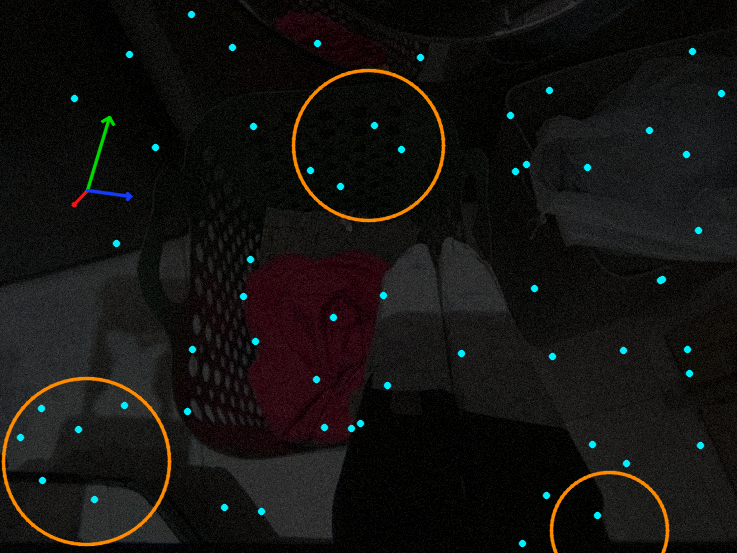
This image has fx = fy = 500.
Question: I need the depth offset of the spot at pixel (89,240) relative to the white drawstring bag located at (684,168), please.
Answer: About 0.26 meters.

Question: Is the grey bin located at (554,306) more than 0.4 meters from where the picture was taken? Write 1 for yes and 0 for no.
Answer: 1

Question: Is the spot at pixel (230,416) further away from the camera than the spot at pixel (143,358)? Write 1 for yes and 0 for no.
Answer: 0

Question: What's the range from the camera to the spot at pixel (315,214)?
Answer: About 0.73 meters.

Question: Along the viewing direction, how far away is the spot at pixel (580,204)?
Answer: About 0.49 meters.

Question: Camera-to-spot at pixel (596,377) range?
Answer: About 0.75 meters.

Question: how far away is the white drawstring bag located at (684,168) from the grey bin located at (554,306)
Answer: About 0.22 meters.

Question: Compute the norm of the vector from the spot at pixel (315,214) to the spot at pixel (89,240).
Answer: About 0.35 meters.

